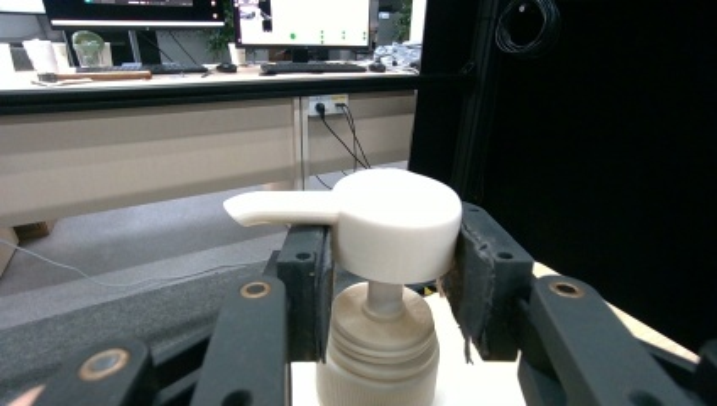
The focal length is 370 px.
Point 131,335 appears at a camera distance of 1237 mm.
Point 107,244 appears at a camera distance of 1718 mm.
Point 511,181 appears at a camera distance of 1205 mm.
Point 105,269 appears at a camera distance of 1546 mm.
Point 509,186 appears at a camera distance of 1217 mm.
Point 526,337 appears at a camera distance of 74 mm.
